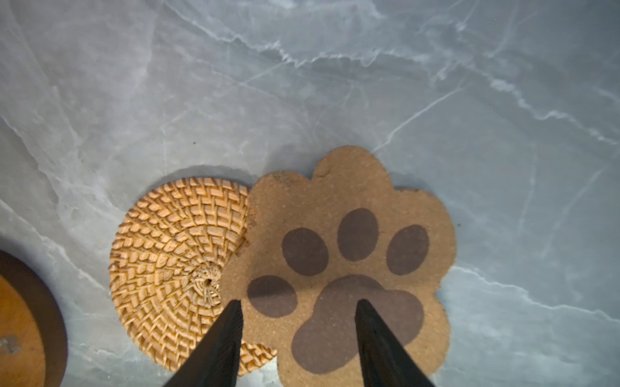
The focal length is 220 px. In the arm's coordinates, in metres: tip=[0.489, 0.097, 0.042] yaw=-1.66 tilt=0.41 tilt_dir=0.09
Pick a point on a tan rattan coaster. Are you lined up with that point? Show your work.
Tan rattan coaster: pixel (174, 255)
Spot straight below the gripper: (303, 289)
Gap right in the image ≈ -0.070 m
Gap up in the image ≈ 0.015 m
Image right, in the arm's axes = (cos(yaw), sin(yaw)) = (cos(-1.66), sin(-1.66)) = (-0.089, -0.996)
Image up, in the arm's axes = (-sin(yaw), cos(yaw)) = (0.996, -0.089)
Move = gap right × image right + gap up × image up = -0.070 × (-0.089, -0.996) + 0.015 × (0.996, -0.089) = (0.021, 0.068) m
New position = tip + move = (0.489, 0.097) + (0.021, 0.068) = (0.510, 0.165) m
Length of the move = √(0.021² + 0.068²) = 0.071 m
Lined up (within 0.02 m)? 0.071 ≥ 0.02, so no
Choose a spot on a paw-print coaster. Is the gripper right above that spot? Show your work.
Paw-print coaster: pixel (335, 214)
Spot straight below the gripper: (303, 289)
Gap right in the image ≈ 0.016 m
Gap up in the image ≈ 0.037 m
Image right, in the arm's axes = (cos(yaw), sin(yaw)) = (cos(-1.66), sin(-1.66)) = (-0.089, -0.996)
Image up, in the arm's axes = (-sin(yaw), cos(yaw)) = (0.996, -0.089)
Move = gap right × image right + gap up × image up = 0.016 × (-0.089, -0.996) + 0.037 × (0.996, -0.089) = (0.035, -0.019) m
New position = tip + move = (0.489, 0.097) + (0.035, -0.019) = (0.524, 0.078) m
Length of the move = √(0.035² + (-0.019)²) = 0.040 m
Lined up (within 0.02 m)? 0.040 ≥ 0.02, so no
